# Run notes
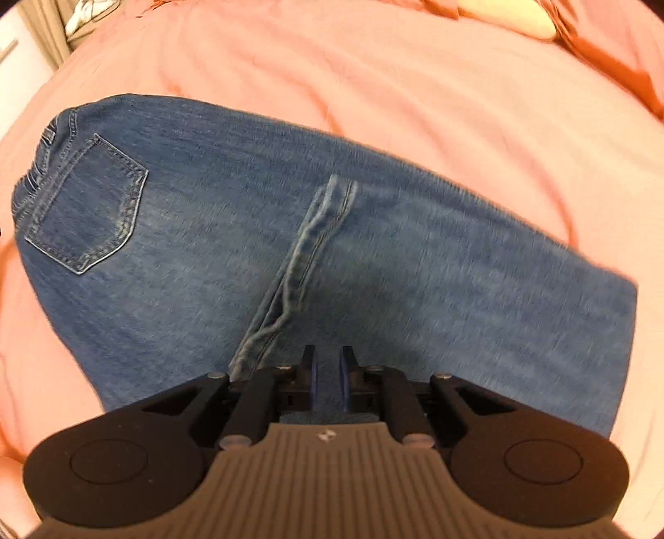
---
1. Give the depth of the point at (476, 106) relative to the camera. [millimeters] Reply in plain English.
Its depth is about 248 mm.
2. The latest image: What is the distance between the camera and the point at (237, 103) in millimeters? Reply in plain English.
Close to 272 mm.
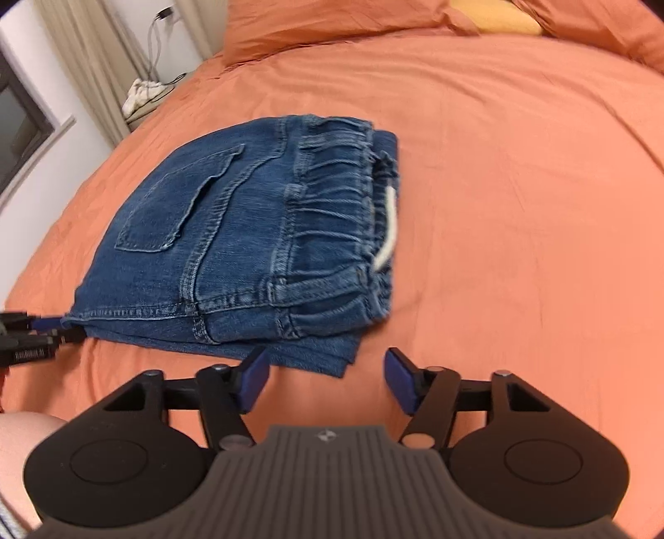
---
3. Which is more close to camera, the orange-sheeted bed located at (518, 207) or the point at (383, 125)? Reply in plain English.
The orange-sheeted bed located at (518, 207) is in front.
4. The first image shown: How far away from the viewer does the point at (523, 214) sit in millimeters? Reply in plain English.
Somewhere near 218 mm.
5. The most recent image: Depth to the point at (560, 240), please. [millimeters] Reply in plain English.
I'd say 201 mm.
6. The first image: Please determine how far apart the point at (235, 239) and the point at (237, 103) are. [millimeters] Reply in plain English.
The distance is about 162 mm.
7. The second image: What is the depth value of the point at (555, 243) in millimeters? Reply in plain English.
Roughly 201 mm.
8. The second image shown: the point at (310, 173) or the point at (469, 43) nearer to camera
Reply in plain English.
The closer one is the point at (310, 173).
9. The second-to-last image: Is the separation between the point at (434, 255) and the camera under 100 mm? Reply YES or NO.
NO
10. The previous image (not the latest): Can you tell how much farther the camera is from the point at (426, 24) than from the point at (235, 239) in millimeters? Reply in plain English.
Estimated 71 mm.
